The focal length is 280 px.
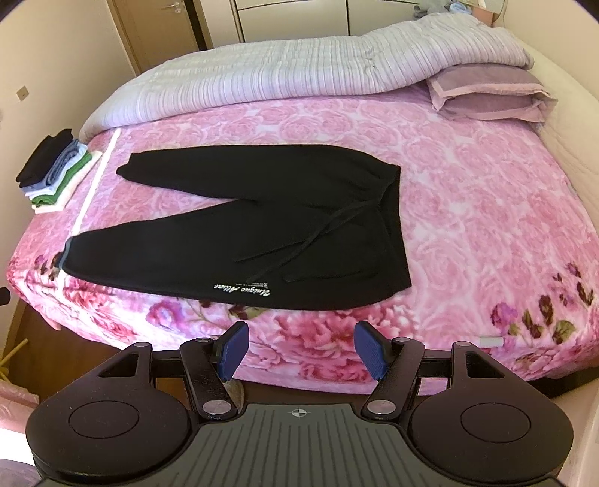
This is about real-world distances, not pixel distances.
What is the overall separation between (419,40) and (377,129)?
43.8 cm

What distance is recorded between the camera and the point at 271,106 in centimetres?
86.2

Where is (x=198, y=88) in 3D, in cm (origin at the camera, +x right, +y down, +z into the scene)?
(-38.3, -65.0, 87.1)

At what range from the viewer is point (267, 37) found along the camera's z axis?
1776 mm

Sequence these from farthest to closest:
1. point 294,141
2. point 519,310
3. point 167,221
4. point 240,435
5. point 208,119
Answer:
point 208,119
point 294,141
point 167,221
point 519,310
point 240,435

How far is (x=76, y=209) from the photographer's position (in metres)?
0.715

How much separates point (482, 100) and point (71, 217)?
4.651 feet

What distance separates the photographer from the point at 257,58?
93.3 cm

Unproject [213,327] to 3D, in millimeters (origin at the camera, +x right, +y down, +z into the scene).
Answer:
(-148, 119, 462)

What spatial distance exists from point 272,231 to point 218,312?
0.614ft

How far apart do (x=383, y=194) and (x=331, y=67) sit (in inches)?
22.84

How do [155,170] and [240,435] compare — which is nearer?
[240,435]

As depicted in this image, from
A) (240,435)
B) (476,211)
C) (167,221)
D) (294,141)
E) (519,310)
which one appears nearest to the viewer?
(240,435)

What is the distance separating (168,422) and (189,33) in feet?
9.029

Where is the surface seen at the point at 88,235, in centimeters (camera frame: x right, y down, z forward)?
(-59.0, -6.6, 62.3)

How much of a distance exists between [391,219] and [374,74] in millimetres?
591

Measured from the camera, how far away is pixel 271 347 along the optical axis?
468mm

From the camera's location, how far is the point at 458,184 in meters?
0.576

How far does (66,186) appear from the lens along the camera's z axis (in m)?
0.738

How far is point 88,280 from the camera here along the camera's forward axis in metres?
0.539

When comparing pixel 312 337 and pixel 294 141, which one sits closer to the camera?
pixel 312 337

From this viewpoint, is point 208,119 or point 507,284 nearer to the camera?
point 507,284

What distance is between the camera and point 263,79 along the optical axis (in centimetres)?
82.8
